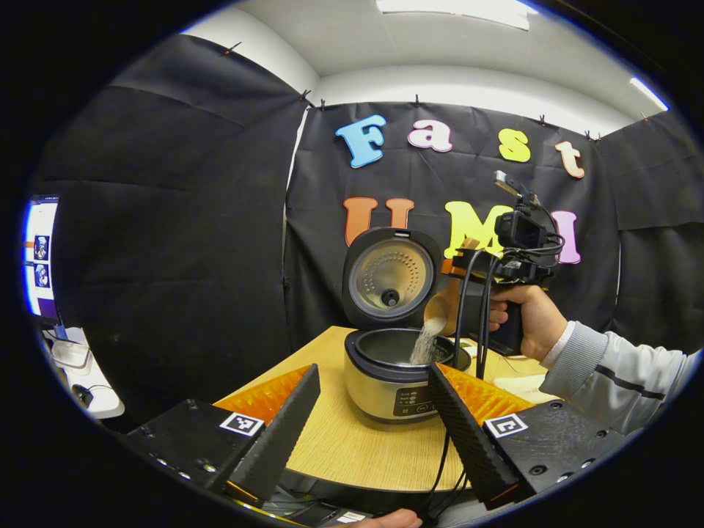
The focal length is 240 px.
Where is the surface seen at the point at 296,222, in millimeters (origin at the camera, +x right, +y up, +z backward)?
(-261, 217, -1056)

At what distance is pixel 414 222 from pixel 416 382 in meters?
0.813

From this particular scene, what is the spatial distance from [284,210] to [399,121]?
2.565 feet

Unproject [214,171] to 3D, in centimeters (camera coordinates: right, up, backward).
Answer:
(-52.9, 38.8, -70.5)

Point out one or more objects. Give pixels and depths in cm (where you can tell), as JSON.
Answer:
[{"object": "wooden table", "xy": [356, 446]}, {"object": "rice cooker", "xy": [392, 381], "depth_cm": 29.2}, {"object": "wooden spoon", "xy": [438, 312]}, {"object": "monitor", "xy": [40, 257]}]

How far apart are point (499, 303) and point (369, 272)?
0.952 ft

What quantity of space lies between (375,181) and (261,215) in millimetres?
536

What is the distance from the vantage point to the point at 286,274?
1.066m

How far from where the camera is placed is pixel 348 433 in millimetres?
293

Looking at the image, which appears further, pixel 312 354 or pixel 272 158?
pixel 272 158

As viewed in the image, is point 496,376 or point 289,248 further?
point 289,248

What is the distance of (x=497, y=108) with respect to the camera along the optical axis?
852mm

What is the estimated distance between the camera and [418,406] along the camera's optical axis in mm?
295

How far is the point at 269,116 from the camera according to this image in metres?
0.852

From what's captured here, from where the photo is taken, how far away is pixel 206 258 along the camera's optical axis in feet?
2.383

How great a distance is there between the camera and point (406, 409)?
29.4 centimetres

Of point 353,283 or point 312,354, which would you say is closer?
point 353,283

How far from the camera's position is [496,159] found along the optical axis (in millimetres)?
869
